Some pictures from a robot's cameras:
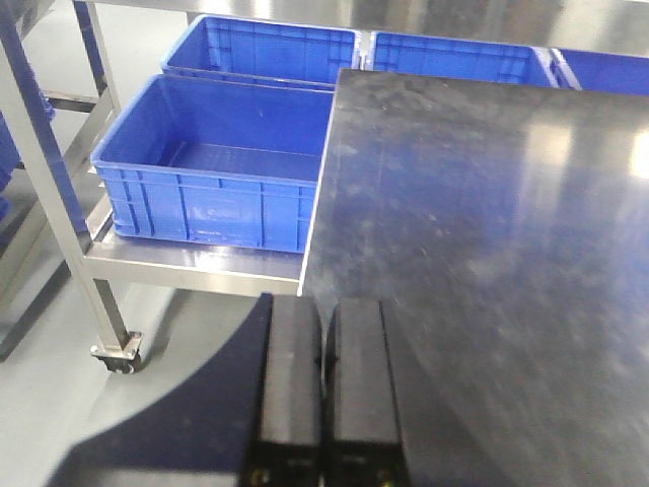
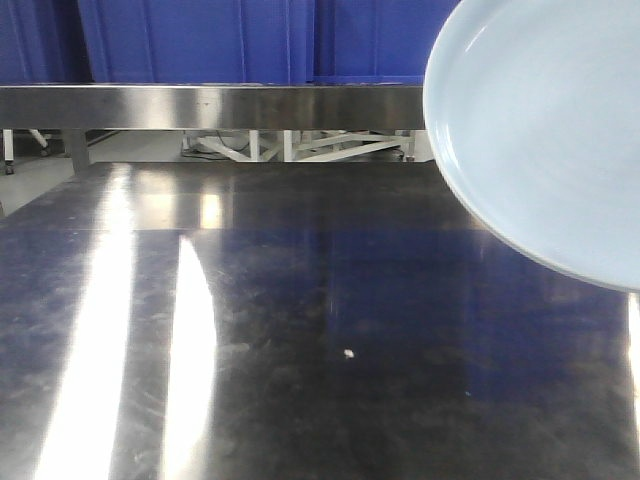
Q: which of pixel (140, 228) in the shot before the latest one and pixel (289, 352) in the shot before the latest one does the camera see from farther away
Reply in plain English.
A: Pixel (140, 228) in the shot before the latest one is more distant.
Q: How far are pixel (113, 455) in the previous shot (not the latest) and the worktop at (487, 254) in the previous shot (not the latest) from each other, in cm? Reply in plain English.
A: The distance is about 34.2 cm.
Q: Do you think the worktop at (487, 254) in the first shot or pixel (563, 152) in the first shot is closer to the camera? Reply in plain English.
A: The worktop at (487, 254) in the first shot is closer.
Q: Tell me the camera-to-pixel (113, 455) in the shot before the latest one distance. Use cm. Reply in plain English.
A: About 6.0 cm.
